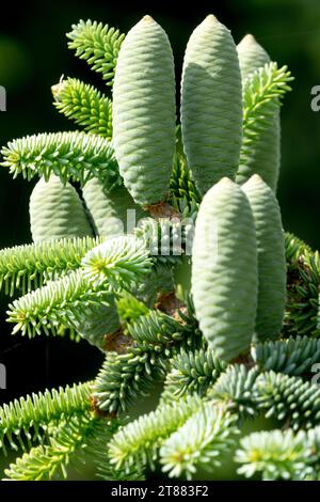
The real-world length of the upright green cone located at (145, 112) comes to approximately 0.110m.
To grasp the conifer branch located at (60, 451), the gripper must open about 0.023m.
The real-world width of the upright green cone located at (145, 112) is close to 0.035m.
